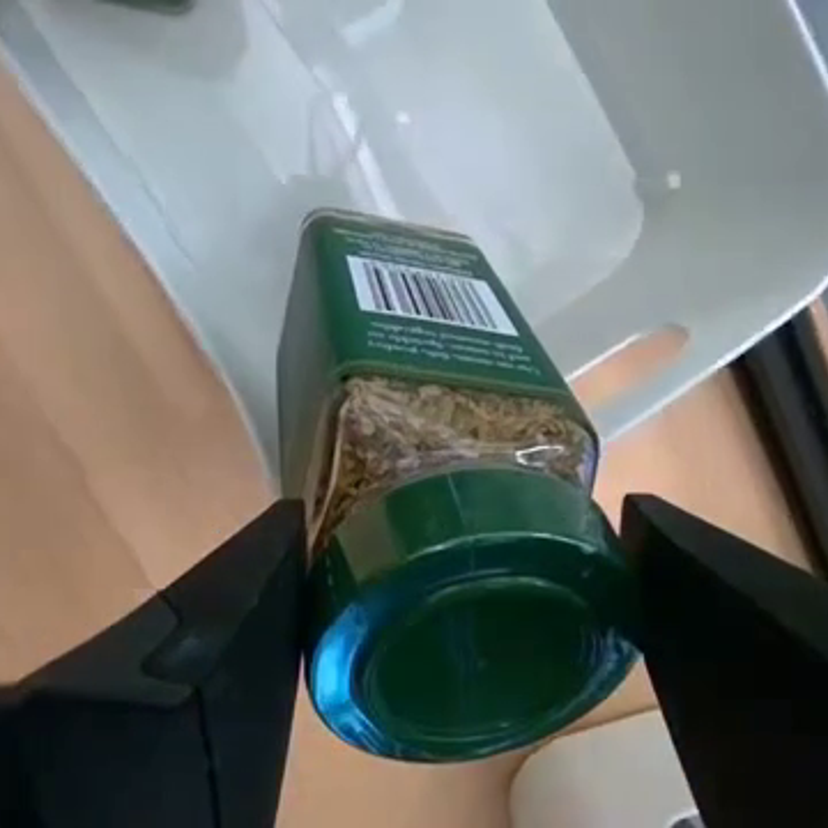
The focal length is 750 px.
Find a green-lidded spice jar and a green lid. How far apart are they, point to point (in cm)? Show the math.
Green-lidded spice jar: at (433, 481), depth ≈ 9.2 cm
Green lid: at (339, 622), depth ≈ 8.6 cm
Offset across the image ≈ 1.9 cm
Depth offset = 9.2 - 8.6 = 0.6 cm
Total distance = sqrt(offset across the image^2 + depth offset^2) = sqrt(1.9^2 + 0.6^2) = 2.0 cm
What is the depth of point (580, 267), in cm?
21.9
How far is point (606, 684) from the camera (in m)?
0.10
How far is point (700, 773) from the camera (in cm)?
8.2
